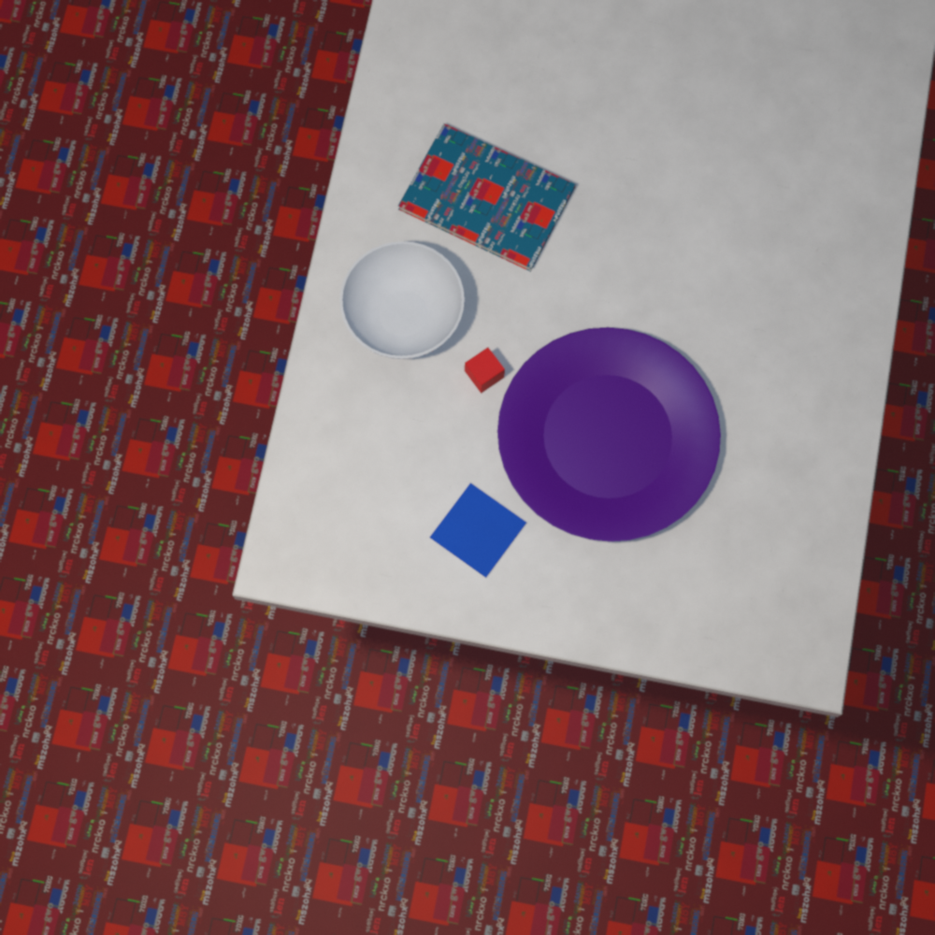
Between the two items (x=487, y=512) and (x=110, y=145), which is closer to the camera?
(x=487, y=512)

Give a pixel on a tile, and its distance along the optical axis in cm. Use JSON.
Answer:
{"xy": [478, 530], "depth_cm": 207.3}

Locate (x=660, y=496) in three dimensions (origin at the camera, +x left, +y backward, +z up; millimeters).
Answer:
(-231, -2077, -34)

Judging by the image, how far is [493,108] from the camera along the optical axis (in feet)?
7.284

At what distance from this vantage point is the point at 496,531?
207.3 centimetres

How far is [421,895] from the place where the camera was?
9.024 ft

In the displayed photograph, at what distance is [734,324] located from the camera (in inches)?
84.45

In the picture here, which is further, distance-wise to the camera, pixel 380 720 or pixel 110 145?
pixel 110 145

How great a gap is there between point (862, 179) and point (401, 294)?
1.978 ft

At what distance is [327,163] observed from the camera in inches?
121.23

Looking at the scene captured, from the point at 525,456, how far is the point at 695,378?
230mm

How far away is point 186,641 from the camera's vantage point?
2.855m

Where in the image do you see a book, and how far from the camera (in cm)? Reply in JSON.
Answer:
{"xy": [486, 196], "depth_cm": 217.5}

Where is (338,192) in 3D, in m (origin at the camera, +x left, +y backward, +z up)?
(0.164, -2.189, 0.348)

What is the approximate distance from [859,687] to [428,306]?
3.701 ft

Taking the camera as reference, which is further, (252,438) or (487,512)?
(252,438)

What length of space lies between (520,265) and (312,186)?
998 mm

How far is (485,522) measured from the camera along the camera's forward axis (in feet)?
6.809

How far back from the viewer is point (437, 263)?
6.970ft
